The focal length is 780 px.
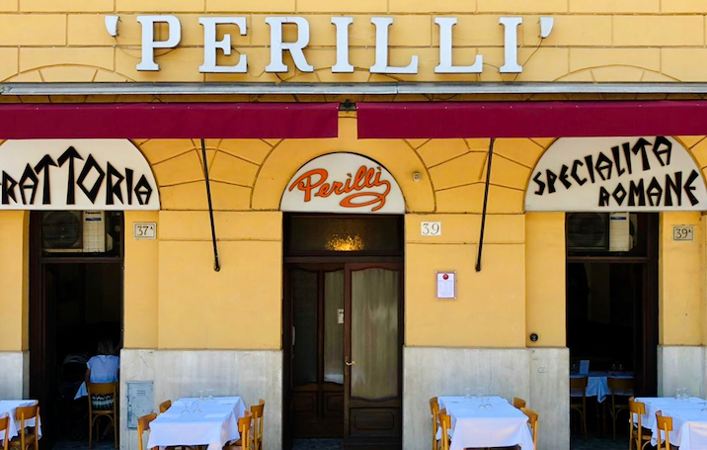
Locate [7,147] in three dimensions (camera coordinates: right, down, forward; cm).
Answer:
(-403, -90, 905)

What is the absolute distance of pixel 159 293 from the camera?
9.01 meters

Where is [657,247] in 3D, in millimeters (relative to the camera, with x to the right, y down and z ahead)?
(3696, 276, 9595)

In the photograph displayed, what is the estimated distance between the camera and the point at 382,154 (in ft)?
29.8

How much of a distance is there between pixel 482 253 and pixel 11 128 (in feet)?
17.3

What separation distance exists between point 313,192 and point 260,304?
1.44 metres

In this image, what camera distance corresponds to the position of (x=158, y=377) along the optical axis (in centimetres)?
901

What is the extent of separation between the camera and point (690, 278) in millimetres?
9392

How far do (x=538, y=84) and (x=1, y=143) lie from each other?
20.4ft

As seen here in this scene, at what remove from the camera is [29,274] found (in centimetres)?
938

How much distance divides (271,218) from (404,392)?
2.54m

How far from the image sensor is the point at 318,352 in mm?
10123

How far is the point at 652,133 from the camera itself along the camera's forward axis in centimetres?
782

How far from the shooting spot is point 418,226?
9116mm

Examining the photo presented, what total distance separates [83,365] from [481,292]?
5.55 m

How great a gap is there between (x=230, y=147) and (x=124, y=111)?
1.57 m

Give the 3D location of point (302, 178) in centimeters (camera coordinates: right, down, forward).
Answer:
(-59, -54, 910)

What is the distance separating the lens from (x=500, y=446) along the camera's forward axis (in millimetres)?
7979
